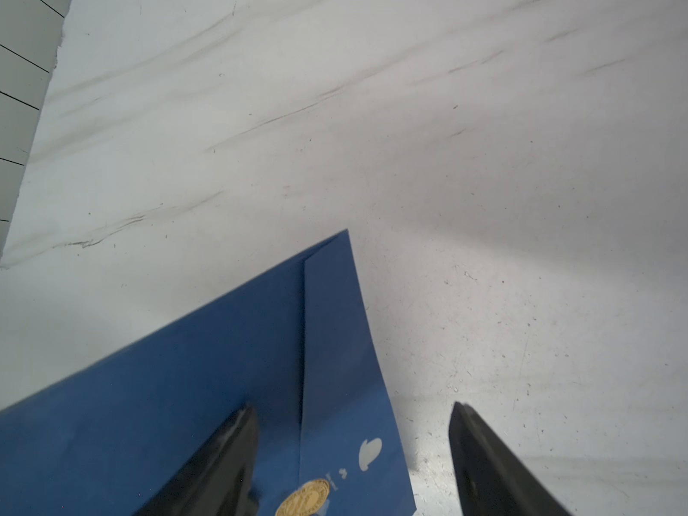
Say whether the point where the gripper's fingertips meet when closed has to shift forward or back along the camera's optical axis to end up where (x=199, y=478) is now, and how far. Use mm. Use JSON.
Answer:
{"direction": "back", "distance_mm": 29}

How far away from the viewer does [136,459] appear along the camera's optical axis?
8.5 cm

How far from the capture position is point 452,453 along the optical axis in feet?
0.30

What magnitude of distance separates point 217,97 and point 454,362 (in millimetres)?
339

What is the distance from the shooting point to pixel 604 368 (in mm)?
203

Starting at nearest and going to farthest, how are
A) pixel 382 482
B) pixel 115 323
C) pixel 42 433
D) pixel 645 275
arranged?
pixel 42 433
pixel 382 482
pixel 645 275
pixel 115 323

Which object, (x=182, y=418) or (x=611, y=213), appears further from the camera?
(x=611, y=213)

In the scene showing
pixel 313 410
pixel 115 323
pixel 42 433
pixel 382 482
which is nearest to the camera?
pixel 42 433

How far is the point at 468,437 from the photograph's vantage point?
0.08 meters

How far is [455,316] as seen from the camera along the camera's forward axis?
0.23m

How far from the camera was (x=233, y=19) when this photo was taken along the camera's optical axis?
0.32 metres

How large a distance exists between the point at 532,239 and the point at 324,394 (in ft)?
0.66

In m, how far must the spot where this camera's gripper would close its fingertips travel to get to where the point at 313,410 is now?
0.03

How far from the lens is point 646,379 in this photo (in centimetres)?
19.5

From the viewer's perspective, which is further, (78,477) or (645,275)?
(645,275)

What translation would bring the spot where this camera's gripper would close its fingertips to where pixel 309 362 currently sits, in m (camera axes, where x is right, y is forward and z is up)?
(-0.016, 0.012, 0.015)

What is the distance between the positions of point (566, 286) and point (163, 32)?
0.48 m

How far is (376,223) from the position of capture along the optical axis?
10.10 inches

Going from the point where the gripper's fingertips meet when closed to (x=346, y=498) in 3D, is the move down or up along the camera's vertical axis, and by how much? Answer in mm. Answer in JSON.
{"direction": "down", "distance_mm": 71}

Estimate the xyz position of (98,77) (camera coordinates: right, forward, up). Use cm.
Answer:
(-30.4, 36.8, 20.9)

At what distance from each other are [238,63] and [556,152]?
12.49 inches

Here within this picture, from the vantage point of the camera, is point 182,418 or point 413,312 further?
point 413,312

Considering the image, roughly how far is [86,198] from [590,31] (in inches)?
20.94

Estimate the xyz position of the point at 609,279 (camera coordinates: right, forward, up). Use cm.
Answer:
(19.7, 20.7, -1.5)

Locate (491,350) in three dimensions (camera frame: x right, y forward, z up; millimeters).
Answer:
(116, 223, -68)

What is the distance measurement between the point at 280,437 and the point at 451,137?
0.24m

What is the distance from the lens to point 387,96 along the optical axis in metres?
0.27
